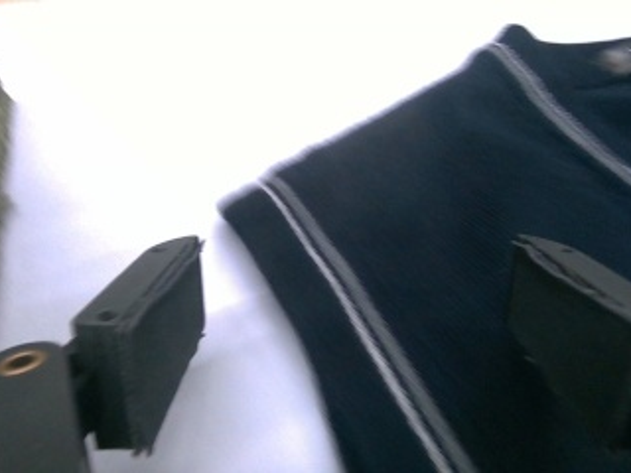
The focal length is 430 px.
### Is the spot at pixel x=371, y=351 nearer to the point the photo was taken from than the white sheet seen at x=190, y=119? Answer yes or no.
yes

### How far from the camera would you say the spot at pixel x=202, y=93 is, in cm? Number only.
17.0

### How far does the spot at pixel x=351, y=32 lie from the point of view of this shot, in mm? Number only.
202

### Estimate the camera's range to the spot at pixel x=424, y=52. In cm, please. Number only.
19.7

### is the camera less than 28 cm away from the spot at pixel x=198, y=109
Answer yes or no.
yes

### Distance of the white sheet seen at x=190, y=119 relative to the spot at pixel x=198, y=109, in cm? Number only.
0.6

